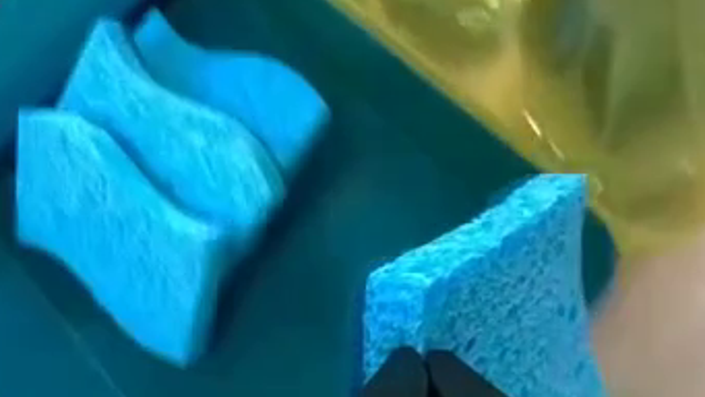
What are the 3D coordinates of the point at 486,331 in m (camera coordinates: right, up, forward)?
(0.024, -0.024, 0.117)

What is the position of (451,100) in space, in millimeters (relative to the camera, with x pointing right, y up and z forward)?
(33, 32, 224)

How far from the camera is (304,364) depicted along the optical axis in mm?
275

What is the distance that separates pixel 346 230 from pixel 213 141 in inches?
2.63

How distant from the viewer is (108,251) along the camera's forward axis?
0.906 feet

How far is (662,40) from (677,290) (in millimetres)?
104

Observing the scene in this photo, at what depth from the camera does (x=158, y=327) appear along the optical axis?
0.883 feet

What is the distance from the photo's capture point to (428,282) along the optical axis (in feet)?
0.338

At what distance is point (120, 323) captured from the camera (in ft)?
0.923

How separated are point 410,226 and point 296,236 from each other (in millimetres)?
50

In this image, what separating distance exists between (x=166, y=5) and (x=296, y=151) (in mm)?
117

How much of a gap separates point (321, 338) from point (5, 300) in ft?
0.463

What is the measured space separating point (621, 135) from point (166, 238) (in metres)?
0.185

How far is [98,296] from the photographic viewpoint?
0.937 ft

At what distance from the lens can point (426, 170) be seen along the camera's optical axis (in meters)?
0.288

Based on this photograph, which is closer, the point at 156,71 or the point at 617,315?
the point at 617,315

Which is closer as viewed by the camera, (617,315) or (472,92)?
(617,315)

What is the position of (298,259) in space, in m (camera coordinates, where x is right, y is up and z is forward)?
(-0.023, -0.027, 0.290)

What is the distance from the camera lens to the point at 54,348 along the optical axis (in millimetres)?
288

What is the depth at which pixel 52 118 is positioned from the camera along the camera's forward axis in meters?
0.277

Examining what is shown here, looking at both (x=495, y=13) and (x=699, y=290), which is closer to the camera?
(x=699, y=290)
